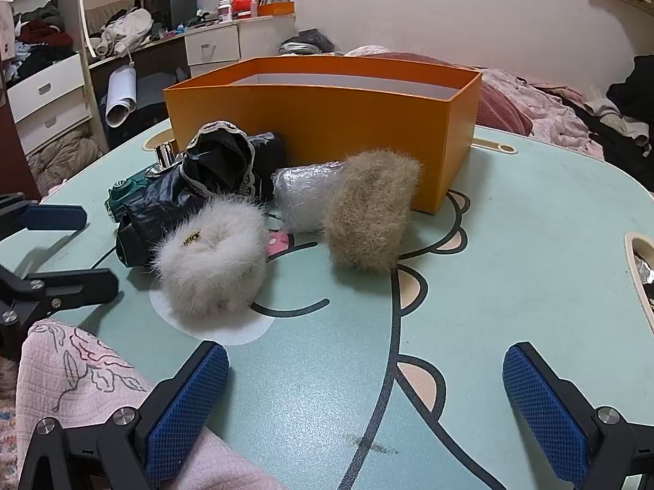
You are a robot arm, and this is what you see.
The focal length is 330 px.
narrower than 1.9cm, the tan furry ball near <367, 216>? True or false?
False
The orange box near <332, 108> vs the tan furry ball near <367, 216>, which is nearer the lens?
The tan furry ball
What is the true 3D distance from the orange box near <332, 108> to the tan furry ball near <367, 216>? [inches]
3.0in
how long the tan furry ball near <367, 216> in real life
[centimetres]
5.7cm
